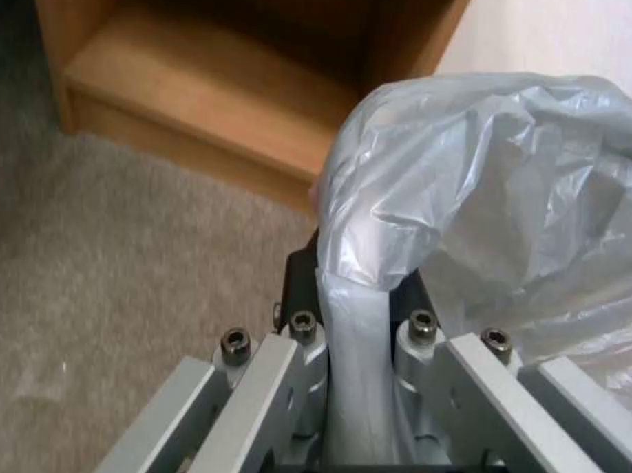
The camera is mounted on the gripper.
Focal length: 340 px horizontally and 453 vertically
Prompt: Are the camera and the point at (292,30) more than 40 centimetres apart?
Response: yes

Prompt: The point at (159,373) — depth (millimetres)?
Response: 326

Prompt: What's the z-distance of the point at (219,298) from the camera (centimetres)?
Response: 38.4

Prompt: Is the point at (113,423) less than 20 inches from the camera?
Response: yes

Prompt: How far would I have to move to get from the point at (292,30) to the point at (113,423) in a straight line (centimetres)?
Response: 51.4

